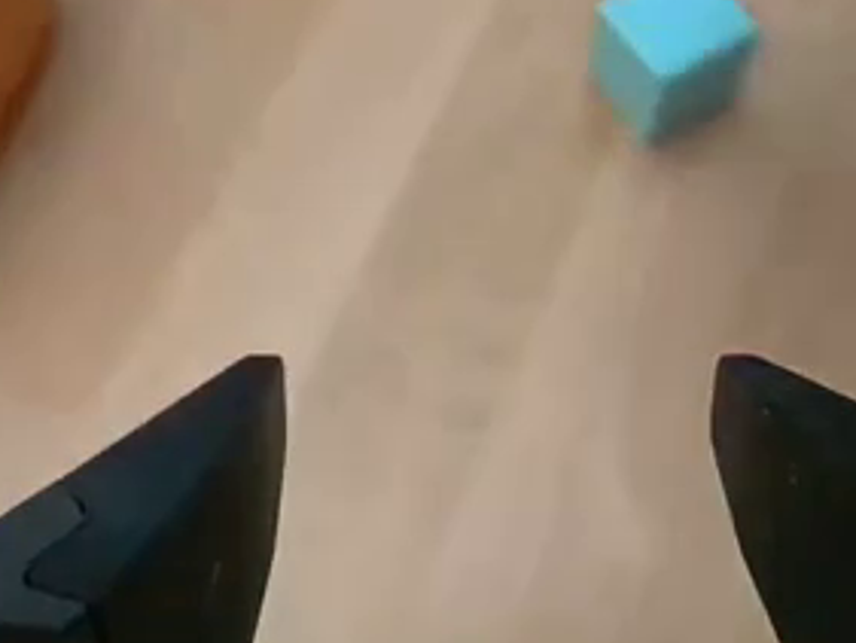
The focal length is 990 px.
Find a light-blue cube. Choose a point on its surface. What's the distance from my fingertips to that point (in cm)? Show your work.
Where the fingertips would meet: pixel (492, 413), depth: about 11.0 cm
Light-blue cube: pixel (674, 22), depth: about 24.9 cm
Forward = object depth - fingertip depth = 24.9 - 11.0 = 13.9 cm
Right of the fingertips: about 5.9 cm
Down from the fingertips: about -7.4 cm
Straight-line distance = sqrt(forward^2 + right^2 + down^2) = sqrt(13.9^2 + 5.9^2 + (-7.4)^2) = 16.8 cm
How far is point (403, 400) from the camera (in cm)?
24.4
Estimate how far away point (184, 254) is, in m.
0.27
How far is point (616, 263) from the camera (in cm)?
25.5
